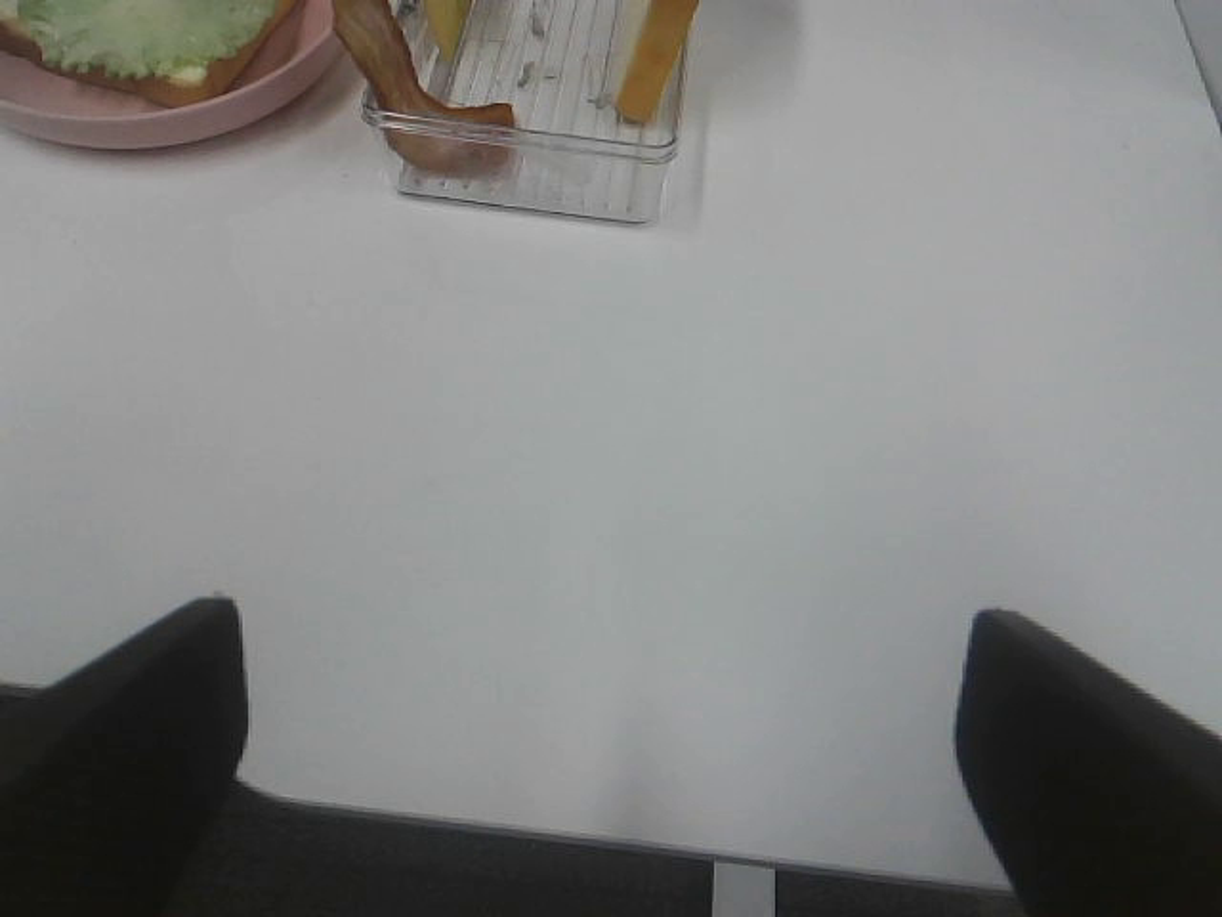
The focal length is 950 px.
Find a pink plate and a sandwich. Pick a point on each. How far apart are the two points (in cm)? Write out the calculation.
Pink plate: at (48, 106), depth ≈ 43.6 cm
Sandwich: at (176, 52), depth ≈ 42.9 cm
Offset across the image ≈ 6.5 cm
Depth offset = 43.6 - 42.9 = 0.7 cm
Straight-line distance = √(offset across the image² + depth offset²) = √(6.5² + 0.7²) = 6.5 cm
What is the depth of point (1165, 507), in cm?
37.3
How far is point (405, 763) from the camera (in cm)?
30.7
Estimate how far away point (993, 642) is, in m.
0.11
